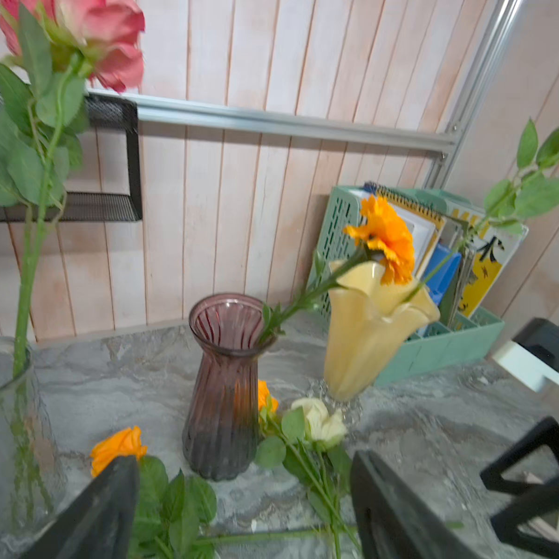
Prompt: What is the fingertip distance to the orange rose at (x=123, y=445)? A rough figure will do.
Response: Roughly 337 mm

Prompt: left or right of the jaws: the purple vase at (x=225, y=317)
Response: Left

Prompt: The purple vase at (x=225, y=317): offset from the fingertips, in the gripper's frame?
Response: Left: 21 mm / down: 104 mm / forward: 242 mm

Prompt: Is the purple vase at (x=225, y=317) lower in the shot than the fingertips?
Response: No

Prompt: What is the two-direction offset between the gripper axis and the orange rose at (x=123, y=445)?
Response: Left: 143 mm / down: 238 mm

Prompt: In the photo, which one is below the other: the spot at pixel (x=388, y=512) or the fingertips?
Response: The spot at pixel (x=388, y=512)

